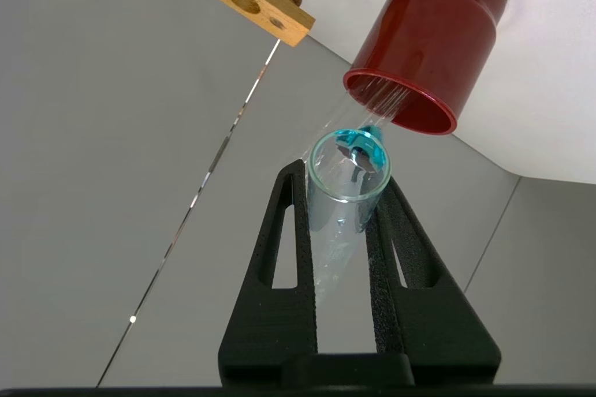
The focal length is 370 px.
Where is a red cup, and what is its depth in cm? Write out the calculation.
Position in the image: (429, 42)
Opposite edges: (376, 20), (481, 67)
Size in the image = √((481 − 376)² + (67 − 20)²) = 115 px
Real size ≈ 7.3 cm
Distance from the camera = focal length × real size ÷ size in the image = 370 × 7.3 ÷ 115 = 23.5 cm
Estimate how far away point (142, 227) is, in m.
0.42
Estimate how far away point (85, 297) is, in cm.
41.0
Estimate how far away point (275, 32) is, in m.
0.24
